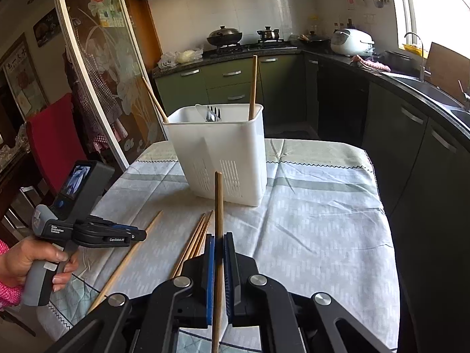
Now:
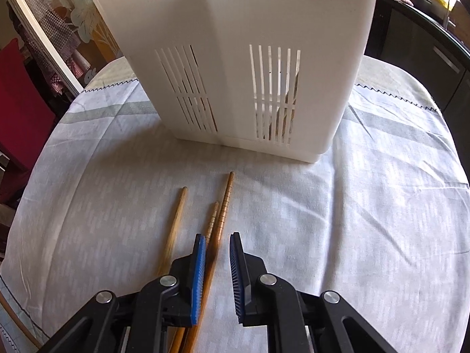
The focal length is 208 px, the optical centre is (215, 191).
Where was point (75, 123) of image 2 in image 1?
[133, 180]
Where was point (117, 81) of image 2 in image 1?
[161, 159]
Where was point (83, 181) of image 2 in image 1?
[142, 211]
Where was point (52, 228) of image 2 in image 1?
hidden
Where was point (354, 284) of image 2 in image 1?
[270, 256]
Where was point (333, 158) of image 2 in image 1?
[268, 204]
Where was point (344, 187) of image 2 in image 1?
[269, 215]
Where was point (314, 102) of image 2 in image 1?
[244, 178]
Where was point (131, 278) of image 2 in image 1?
[166, 252]
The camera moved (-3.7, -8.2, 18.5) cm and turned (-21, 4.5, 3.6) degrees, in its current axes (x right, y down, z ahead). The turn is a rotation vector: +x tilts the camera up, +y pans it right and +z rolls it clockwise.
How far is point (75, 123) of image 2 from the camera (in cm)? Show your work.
In image 1: (133, 180)
Lens distortion: too large to triangulate
Depth by eye ≈ 24.7 cm
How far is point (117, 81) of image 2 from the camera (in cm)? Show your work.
In image 1: (161, 159)
Lens distortion: too large to triangulate
Depth by eye ≈ 26.7 cm
